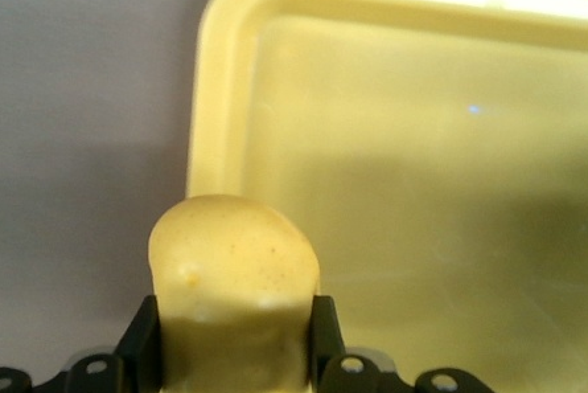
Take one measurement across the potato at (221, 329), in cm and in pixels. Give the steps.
True size ≈ 3.9 cm
Edge pixels: (161, 329), (308, 329)
Size in pixels = 308 - 161 = 147 px
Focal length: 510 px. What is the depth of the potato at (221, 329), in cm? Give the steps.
Depth = focal length × true size / size in pixels = 510 × 3.9 / 147 = 13.5 cm
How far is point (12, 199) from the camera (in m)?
0.247
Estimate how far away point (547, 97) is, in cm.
25.0
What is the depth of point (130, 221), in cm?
25.3
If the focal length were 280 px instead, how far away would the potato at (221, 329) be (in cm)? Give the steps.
Depth = focal length × true size / size in pixels = 280 × 3.9 / 147 = 7.4 cm
